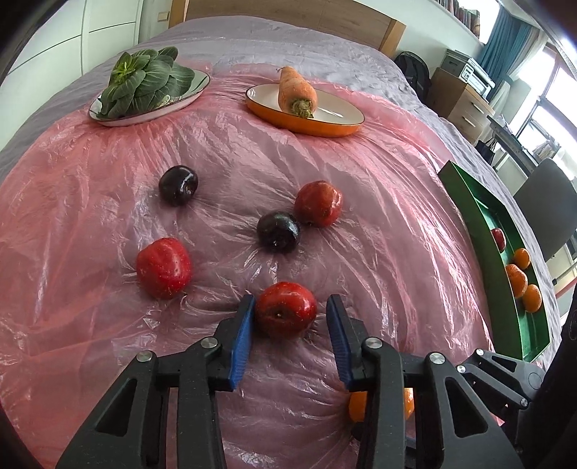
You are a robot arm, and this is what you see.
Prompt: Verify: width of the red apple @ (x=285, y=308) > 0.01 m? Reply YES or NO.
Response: YES

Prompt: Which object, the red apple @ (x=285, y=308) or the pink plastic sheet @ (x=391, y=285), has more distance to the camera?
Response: pink plastic sheet

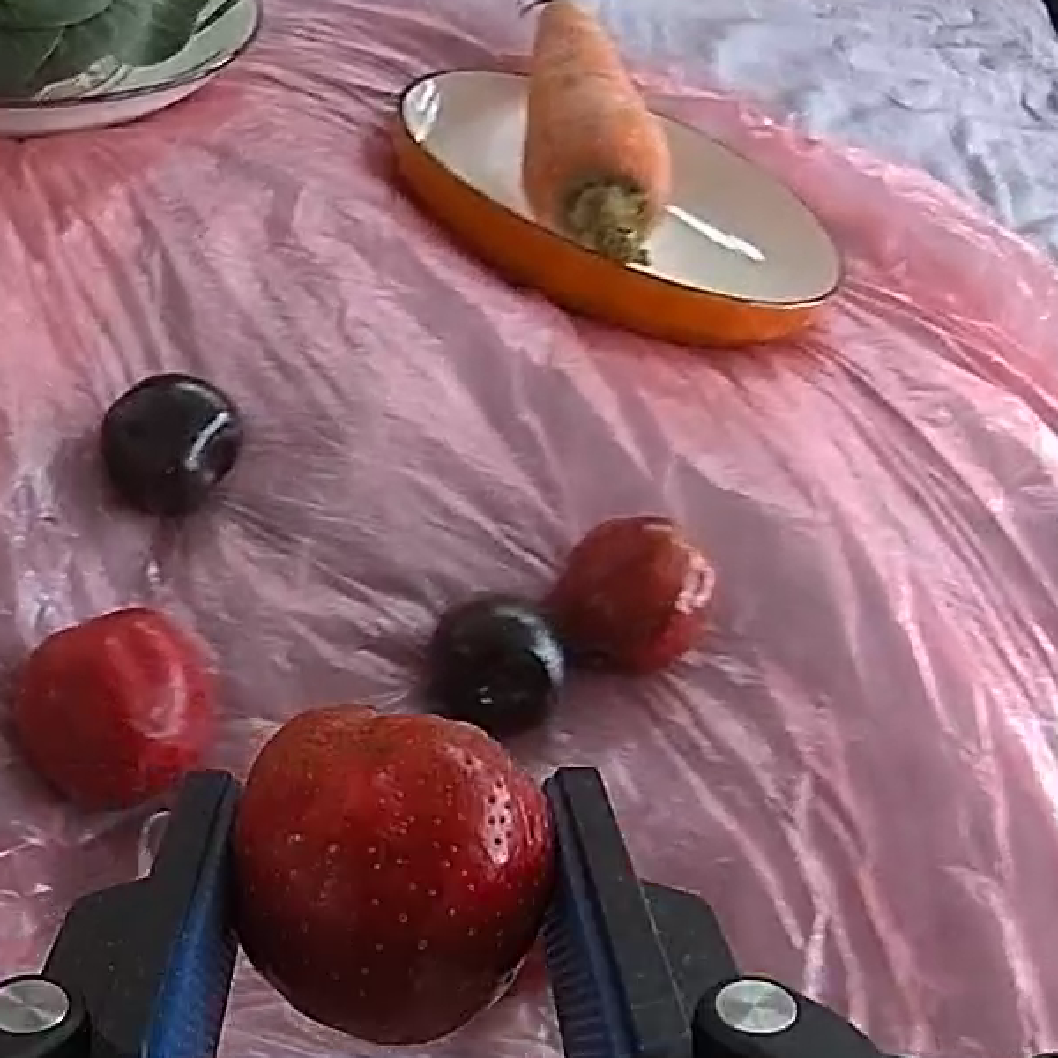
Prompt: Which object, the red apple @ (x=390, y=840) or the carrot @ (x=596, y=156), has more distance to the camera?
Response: carrot

